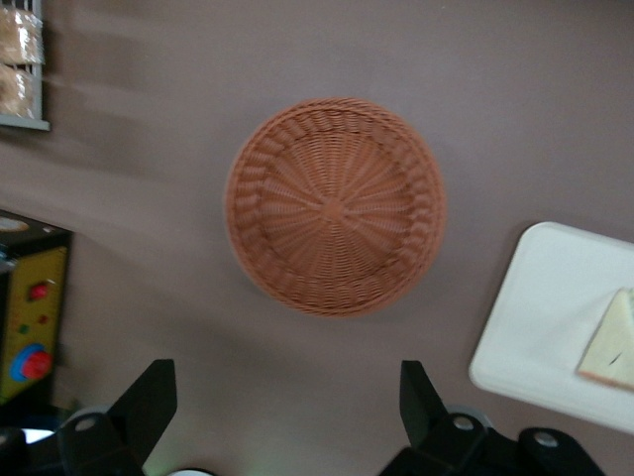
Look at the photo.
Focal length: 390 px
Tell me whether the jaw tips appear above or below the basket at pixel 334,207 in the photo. below
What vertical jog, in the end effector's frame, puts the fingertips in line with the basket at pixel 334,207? 0.037 meters up
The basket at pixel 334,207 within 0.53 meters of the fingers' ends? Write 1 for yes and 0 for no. 1
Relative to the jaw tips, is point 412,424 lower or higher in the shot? lower
